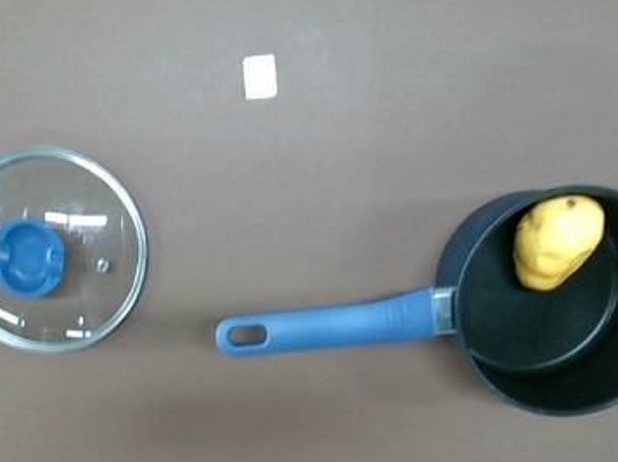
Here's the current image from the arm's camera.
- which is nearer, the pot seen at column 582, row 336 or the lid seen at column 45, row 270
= lid
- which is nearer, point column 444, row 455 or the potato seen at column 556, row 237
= potato seen at column 556, row 237
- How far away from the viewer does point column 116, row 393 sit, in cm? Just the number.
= 56
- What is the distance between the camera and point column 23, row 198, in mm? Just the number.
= 540
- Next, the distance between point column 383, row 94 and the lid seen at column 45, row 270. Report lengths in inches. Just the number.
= 12
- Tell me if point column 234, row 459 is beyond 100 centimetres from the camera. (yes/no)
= No
